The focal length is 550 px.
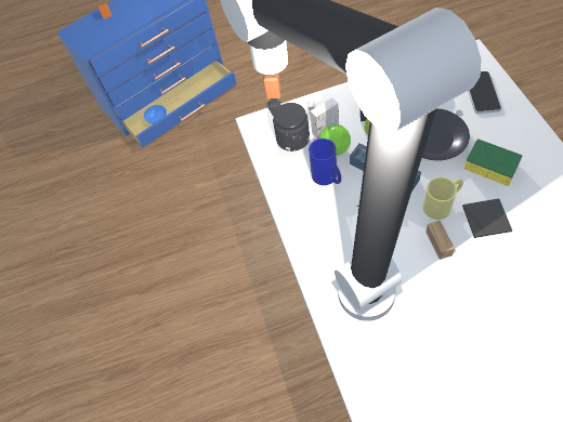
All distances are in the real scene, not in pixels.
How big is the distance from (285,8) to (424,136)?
0.857 feet

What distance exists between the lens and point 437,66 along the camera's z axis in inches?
20.62

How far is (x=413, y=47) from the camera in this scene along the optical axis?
1.709 feet

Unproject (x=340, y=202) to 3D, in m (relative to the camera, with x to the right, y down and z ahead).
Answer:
(0.146, -0.021, 1.336)

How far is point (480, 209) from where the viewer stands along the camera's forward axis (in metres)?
1.28

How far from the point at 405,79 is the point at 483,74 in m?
1.10

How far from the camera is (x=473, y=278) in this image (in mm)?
1200

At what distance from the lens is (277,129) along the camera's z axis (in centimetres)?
137.2

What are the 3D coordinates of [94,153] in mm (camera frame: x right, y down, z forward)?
(-902, -283, 2663)

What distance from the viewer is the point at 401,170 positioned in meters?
0.68

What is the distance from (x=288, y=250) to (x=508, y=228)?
1.667 feet

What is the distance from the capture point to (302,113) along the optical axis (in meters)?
1.36

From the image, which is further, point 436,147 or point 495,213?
point 436,147

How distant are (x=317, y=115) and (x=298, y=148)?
106 millimetres

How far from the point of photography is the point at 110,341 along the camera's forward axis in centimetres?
216.2
